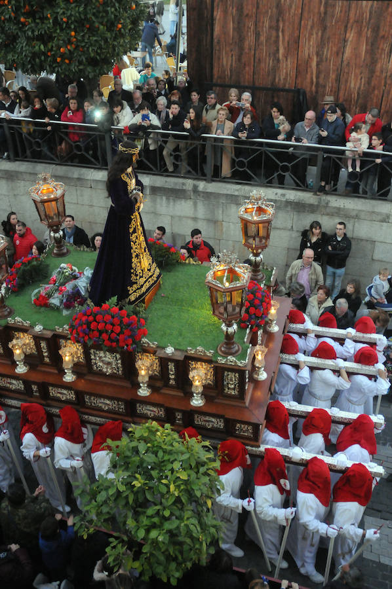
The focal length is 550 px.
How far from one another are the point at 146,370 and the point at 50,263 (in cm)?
302

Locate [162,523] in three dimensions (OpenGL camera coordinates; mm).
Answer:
(-279, -1897, -4523)

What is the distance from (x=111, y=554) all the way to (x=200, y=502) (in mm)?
858

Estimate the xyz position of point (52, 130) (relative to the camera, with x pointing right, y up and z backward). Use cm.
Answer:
(-287, 329, -1098)

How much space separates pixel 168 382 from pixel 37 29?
666 cm

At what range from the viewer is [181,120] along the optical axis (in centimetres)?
1022

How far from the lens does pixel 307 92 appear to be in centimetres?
1097

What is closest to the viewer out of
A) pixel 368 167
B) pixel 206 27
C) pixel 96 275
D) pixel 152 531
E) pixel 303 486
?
pixel 152 531

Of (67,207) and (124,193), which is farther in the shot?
(67,207)

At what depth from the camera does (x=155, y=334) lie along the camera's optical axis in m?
6.75

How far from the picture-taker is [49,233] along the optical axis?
9492 millimetres

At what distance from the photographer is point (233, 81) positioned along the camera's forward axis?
11.4 metres

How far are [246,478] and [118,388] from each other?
84.4 inches

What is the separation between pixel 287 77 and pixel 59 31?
4480 mm

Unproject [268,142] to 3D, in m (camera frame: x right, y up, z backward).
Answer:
(1.28, 2.70, -9.70)

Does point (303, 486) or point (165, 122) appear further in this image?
point (165, 122)

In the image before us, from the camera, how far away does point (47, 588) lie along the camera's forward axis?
572 centimetres

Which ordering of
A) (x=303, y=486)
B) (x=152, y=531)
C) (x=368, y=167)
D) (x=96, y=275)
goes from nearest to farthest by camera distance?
(x=152, y=531) → (x=303, y=486) → (x=96, y=275) → (x=368, y=167)

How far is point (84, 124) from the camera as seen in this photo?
1058cm

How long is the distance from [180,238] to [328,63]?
444cm

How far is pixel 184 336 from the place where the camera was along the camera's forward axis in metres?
6.73

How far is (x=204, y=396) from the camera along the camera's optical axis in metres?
6.46

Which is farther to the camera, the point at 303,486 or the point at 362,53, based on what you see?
the point at 362,53
